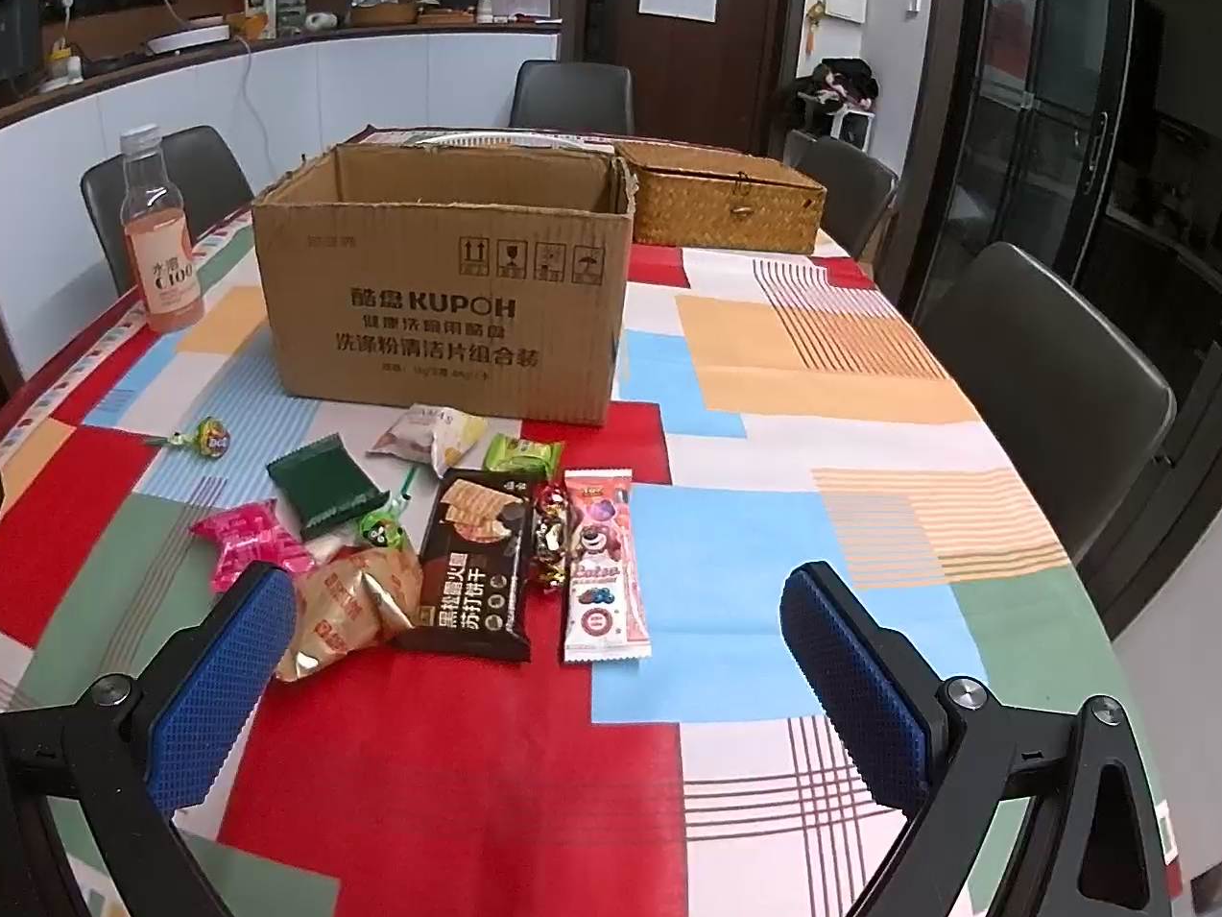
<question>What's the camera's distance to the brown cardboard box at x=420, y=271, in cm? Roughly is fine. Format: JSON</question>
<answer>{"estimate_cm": 34}</answer>
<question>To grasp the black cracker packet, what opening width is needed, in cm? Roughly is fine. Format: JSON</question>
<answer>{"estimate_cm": 5}</answer>
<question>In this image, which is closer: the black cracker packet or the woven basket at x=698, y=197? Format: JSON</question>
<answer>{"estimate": "black cracker packet"}</answer>
